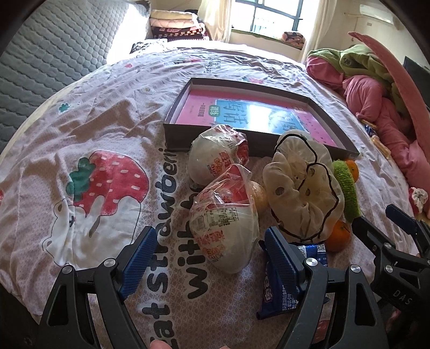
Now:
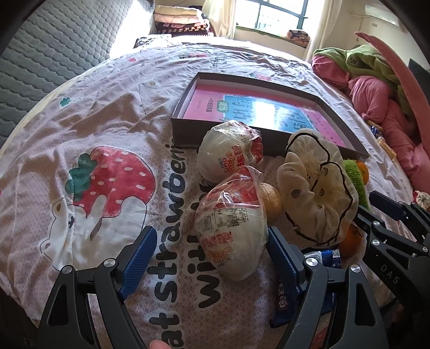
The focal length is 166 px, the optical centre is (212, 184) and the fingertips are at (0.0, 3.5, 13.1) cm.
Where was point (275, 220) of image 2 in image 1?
[261, 216]
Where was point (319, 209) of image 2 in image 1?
[303, 207]
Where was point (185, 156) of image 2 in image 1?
[177, 158]
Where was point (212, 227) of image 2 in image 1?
[205, 226]
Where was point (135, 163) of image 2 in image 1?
[130, 166]
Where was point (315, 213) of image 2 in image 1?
[300, 211]
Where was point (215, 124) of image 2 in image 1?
[205, 129]
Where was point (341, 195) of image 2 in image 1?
[327, 195]
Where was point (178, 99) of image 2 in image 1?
[171, 105]
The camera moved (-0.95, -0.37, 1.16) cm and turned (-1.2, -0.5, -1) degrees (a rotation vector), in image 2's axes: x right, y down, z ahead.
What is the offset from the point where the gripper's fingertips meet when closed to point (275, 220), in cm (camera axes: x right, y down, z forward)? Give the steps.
In image 1: (261, 216)
Lens distortion: too large to triangulate
Depth by eye ≈ 13.3 cm
Right of the camera ≈ 5.4 cm
Down from the camera ≈ 3.1 cm
From the fingertips = (right, down, depth) - fingertips = (5.4, 3.1, 13.3) - (0.0, 3.5, 13.1) = (5.4, -0.4, 0.2) cm
Between the fingers? no
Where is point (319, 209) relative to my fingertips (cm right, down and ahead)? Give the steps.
In image 1: (303, 207)
Lens distortion: too large to triangulate
Depth by eye ≈ 12.1 cm
Right of the camera ≈ 9.3 cm
Down from the camera ≈ 2.2 cm
From the fingertips = (right, down, depth) - fingertips = (9.3, 2.2, 12.1) - (0.0, 3.5, 13.1) = (9.3, -1.3, -1.0) cm
Between the fingers? no
